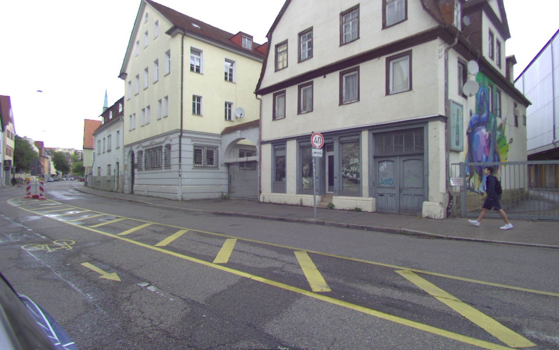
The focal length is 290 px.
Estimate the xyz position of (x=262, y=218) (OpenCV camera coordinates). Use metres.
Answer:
(-0.52, 1.75, 11.86)

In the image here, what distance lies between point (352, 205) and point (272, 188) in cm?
540

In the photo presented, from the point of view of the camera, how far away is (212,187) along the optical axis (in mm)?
20580

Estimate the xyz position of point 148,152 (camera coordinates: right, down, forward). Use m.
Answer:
(-10.11, -1.71, 23.22)

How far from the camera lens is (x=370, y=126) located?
40.5ft

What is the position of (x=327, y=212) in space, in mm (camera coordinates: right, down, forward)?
(2252, 1621, 12572)

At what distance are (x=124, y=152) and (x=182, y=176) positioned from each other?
12488 millimetres

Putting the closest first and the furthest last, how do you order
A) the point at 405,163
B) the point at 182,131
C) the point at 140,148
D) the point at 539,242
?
the point at 539,242, the point at 405,163, the point at 182,131, the point at 140,148

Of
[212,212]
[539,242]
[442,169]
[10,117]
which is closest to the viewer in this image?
[539,242]

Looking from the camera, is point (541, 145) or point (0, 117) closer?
point (541, 145)

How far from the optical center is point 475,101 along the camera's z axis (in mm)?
13277

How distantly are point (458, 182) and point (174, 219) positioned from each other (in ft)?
35.0

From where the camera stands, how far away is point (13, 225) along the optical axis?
9.43m

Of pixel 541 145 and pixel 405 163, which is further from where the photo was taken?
pixel 541 145

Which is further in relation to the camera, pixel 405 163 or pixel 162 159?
pixel 162 159

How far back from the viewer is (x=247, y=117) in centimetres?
2248

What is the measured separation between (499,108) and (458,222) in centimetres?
969

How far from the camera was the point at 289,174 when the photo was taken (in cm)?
1591

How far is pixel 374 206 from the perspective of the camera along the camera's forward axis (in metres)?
12.4

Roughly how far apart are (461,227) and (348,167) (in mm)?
5541

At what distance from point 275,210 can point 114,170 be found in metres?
23.7

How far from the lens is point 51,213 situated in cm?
1304

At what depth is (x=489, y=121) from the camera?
14.6 meters
